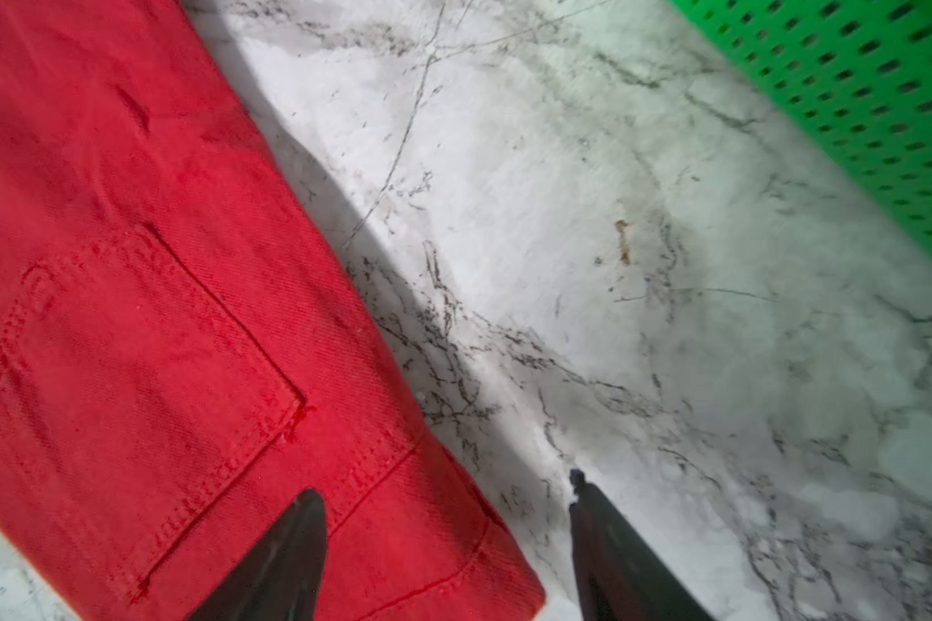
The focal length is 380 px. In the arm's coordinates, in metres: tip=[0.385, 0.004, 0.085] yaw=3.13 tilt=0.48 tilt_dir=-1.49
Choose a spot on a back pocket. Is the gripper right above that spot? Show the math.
Back pocket: at (153, 392)
Where the gripper would land: (457, 420)
Error right in the image ≈ -0.127 m
Error up in the image ≈ 0.013 m
Image right, in the arm's axes = (cos(yaw), sin(yaw)) = (cos(3.13), sin(3.13)) = (-1.000, 0.012)
Image up, in the arm's axes = (-sin(yaw), cos(yaw)) = (-0.012, -1.000)
Move = error right * image right + error up * image up = -0.127 * (-1.000, 0.012) + 0.013 * (-0.012, -1.000) = (0.127, -0.015) m
Goal = tip + move = (0.385, 0.004) + (0.127, -0.015) = (0.512, -0.011) m
Distance to move = sqrt(0.127^2 + (-0.015)^2) = 0.128 m
Lined up (within 0.02 m)? 0.128 >= 0.02, so no
